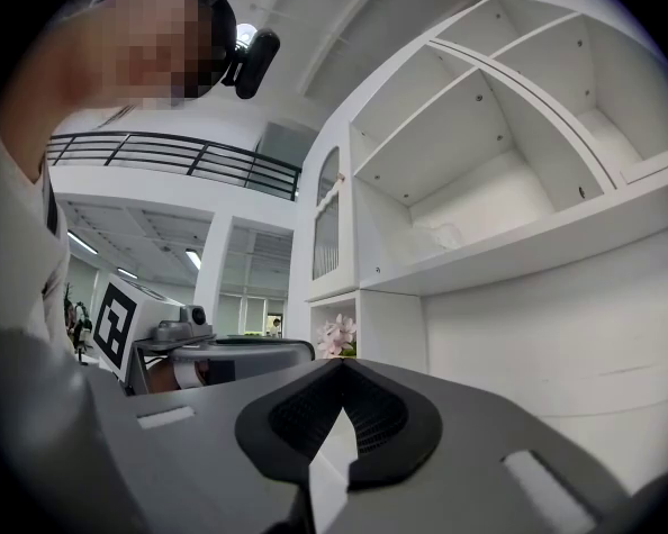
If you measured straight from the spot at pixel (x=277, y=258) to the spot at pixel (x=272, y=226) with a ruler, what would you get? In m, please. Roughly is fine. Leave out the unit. 1.3
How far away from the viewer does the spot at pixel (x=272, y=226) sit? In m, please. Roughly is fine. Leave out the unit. 2.1
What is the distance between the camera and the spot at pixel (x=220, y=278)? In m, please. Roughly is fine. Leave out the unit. 1.7
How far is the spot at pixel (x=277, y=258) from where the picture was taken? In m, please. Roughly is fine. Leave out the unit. 3.4
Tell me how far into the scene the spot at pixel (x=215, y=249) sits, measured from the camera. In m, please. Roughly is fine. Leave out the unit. 1.7
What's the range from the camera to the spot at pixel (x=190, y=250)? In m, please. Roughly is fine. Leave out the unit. 2.6
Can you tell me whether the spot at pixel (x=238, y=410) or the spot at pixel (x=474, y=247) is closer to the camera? spot at pixel (x=238, y=410)
